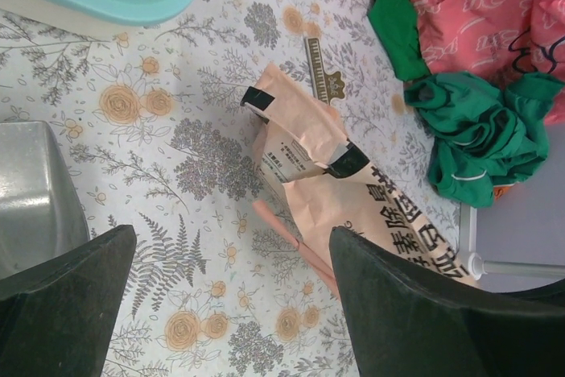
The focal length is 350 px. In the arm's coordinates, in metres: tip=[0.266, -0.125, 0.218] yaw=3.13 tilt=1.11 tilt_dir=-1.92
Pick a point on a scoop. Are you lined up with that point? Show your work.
Scoop: at (15, 196)
Spot straight below the gripper: (109, 231)
Error right in the picture ≈ -0.078 m
Error up in the picture ≈ 0.028 m
Picture right, in the arm's axes = (cos(yaw), sin(yaw)) = (cos(3.13), sin(3.13)) = (-1.000, 0.012)
Picture up, in the arm's axes = (-sin(yaw), cos(yaw)) = (-0.012, -1.000)
Move = error right × picture right + error up × picture up = -0.078 × (-1.000, 0.012) + 0.028 × (-0.012, -1.000) = (0.078, -0.029) m
New position = tip + move = (0.266, -0.125) + (0.078, -0.029) = (0.344, -0.154) m
Distance to move = √(0.078² + (-0.029)²) = 0.083 m
Lined up (within 0.02 m)? 0.083 ≥ 0.02, so no
